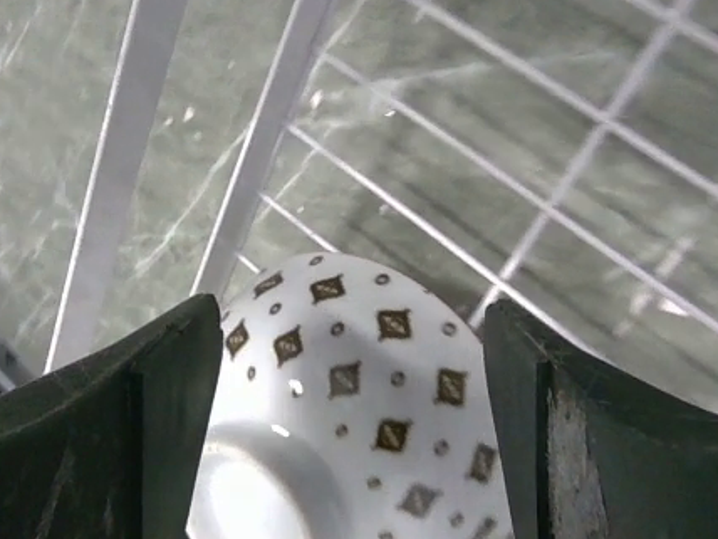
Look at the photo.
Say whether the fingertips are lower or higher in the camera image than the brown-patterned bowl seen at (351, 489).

higher

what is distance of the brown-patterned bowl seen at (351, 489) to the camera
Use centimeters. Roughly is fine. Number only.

16

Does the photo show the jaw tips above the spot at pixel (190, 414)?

yes

